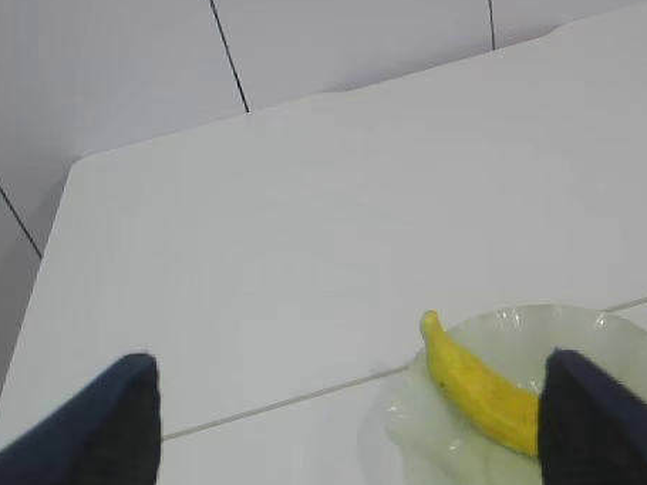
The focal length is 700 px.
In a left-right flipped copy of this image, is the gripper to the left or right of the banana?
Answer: Right.
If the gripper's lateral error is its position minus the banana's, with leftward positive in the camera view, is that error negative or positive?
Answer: Positive.
